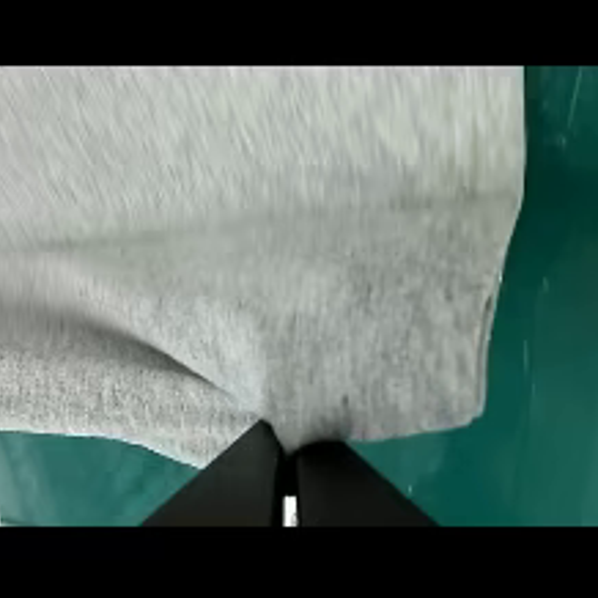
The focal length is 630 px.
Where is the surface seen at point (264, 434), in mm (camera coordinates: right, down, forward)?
(-8, 32, 144)

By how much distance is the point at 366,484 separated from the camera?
0.12 metres

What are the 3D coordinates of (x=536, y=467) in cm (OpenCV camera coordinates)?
(9.5, 6.8, 25.8)

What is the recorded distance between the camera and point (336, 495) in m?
0.11

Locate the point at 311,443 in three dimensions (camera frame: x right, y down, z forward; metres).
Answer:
(0.003, 0.032, 0.139)

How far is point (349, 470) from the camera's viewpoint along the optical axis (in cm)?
12.4

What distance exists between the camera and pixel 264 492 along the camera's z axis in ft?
0.38

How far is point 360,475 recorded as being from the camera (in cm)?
12.1

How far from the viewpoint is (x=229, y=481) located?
0.386 feet

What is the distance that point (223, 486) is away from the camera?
11.5 cm

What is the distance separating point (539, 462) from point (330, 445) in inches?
6.02

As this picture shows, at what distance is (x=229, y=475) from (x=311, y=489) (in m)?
0.02

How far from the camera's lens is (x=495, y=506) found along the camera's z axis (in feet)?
0.88

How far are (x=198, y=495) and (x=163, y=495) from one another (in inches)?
9.38

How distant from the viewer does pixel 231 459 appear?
128 mm
